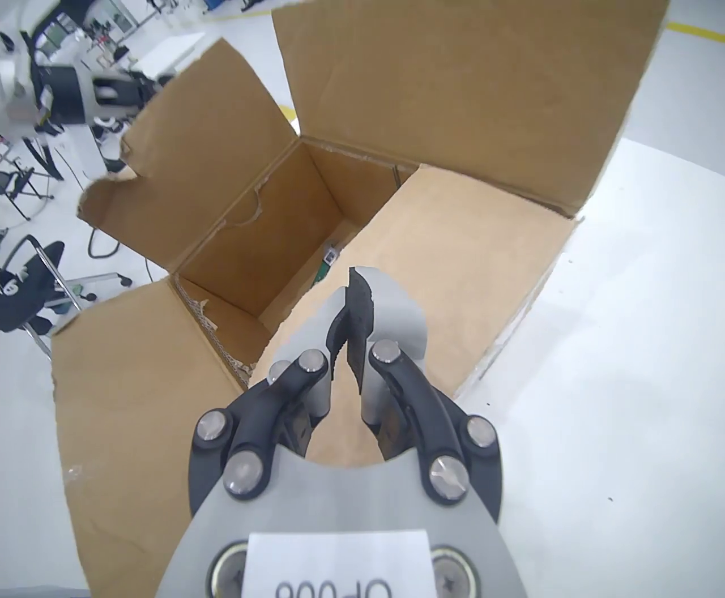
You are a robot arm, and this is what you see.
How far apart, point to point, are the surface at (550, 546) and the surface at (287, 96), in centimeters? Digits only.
264.8
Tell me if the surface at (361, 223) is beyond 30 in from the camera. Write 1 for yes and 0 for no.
0
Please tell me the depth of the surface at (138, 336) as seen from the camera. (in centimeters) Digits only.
24.2
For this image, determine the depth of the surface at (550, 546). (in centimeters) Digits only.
21.2
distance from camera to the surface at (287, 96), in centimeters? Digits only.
208.5
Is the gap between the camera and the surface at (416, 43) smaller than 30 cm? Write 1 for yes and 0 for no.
1
